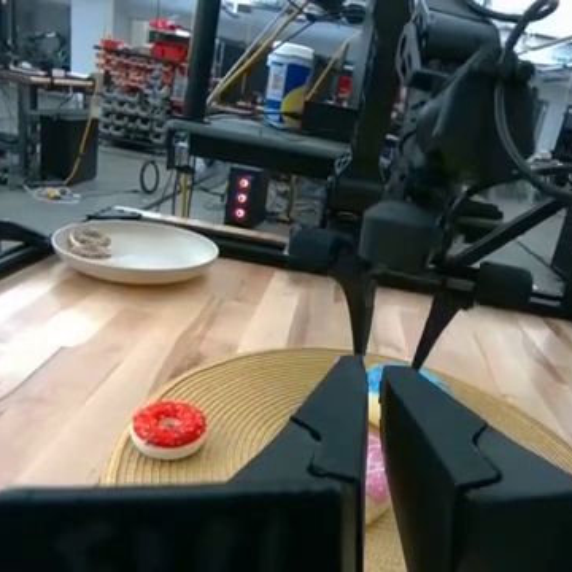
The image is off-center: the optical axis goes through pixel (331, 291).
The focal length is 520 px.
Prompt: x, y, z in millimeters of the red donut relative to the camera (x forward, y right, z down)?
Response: (336, -105, 86)

